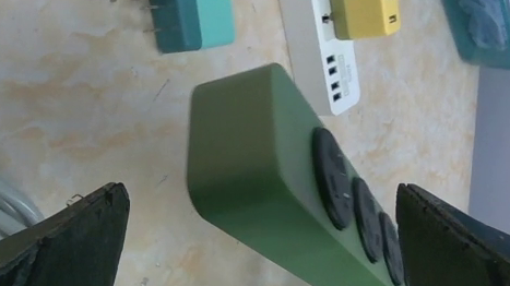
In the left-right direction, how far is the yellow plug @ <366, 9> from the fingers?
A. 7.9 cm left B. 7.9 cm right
B
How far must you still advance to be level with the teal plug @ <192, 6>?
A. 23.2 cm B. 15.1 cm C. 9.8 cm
B
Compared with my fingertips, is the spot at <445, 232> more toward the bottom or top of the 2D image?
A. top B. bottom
B
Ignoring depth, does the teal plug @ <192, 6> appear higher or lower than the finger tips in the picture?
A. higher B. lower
A
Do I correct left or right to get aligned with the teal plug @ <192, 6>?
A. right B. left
B
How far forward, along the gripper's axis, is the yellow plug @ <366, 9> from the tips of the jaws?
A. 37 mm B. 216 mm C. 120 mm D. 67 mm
B
